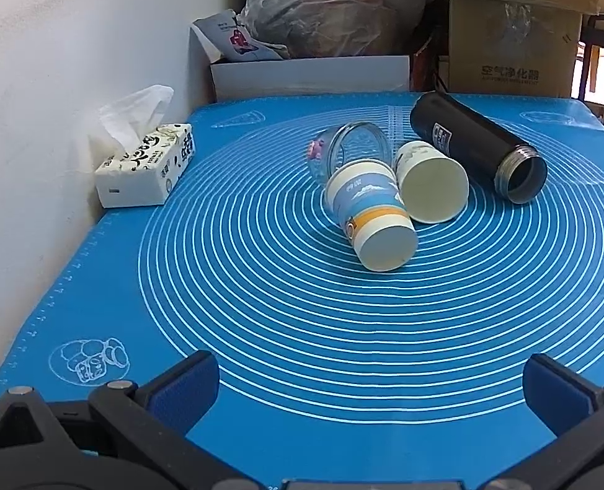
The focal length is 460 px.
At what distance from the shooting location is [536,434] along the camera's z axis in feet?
0.799

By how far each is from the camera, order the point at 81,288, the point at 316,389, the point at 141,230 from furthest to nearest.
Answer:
1. the point at 141,230
2. the point at 81,288
3. the point at 316,389

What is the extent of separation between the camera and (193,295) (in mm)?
395

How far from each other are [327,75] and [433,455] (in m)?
0.654

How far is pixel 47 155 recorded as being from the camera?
1.468 feet

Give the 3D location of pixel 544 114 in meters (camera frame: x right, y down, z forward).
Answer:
(0.376, -0.210, 0.637)

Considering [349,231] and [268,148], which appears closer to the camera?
[349,231]

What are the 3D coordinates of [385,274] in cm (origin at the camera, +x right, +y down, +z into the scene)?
(7.0, 2.5, 38.6)

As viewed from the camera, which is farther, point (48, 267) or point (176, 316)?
point (48, 267)

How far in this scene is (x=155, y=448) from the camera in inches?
2.87

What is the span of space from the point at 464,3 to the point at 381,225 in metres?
0.556

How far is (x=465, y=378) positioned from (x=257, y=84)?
0.661m

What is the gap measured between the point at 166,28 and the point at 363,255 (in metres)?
0.539

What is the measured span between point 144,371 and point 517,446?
0.879 feet

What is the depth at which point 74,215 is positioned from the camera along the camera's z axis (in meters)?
0.500

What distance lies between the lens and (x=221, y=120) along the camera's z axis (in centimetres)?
72.7

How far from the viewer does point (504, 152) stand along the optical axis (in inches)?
16.56

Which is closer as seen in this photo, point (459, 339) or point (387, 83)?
point (459, 339)

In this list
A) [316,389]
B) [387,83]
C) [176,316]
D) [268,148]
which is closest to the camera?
[316,389]

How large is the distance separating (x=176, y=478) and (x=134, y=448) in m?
0.015

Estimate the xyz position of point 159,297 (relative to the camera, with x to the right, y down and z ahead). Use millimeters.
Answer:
(-129, 46, 398)

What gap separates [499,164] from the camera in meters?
0.421

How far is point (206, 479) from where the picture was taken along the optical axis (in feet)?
0.212
